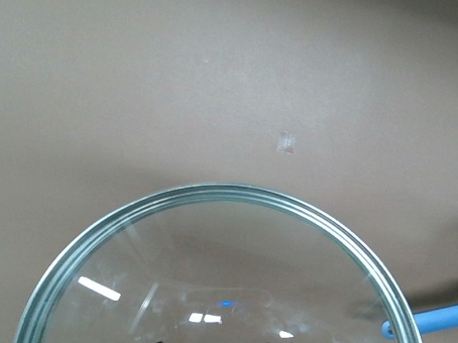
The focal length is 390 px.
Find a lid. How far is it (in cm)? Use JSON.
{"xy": [214, 270], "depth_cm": 48.1}
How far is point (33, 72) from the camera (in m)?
0.535
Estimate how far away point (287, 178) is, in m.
0.566
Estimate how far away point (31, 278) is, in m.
0.583
